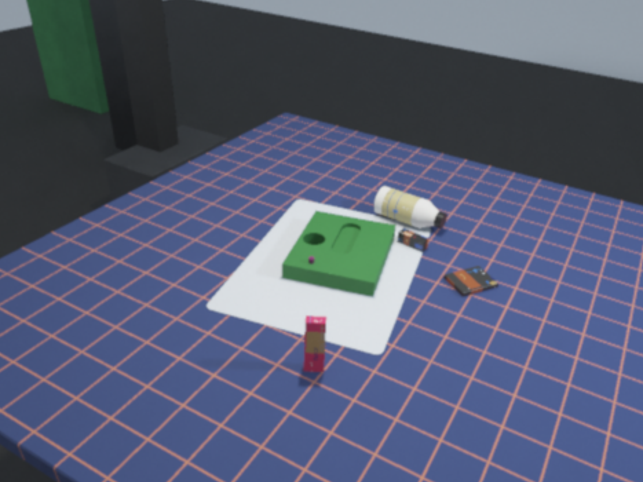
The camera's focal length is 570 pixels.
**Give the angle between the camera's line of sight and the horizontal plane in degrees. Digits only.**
33

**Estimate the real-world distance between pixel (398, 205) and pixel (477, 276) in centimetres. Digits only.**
20.4

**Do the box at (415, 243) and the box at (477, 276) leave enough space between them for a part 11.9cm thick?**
nope

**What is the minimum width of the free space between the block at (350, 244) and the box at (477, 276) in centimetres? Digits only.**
9.8

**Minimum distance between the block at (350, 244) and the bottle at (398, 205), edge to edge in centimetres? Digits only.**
4.1

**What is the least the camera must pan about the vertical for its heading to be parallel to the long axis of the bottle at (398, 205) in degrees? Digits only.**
58

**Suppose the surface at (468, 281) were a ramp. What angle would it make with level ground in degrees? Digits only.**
0

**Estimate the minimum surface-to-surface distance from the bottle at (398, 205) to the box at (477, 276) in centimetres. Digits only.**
11.1

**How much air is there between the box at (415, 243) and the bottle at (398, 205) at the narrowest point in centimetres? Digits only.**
3.3

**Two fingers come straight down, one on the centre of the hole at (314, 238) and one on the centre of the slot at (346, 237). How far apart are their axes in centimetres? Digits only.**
5.4

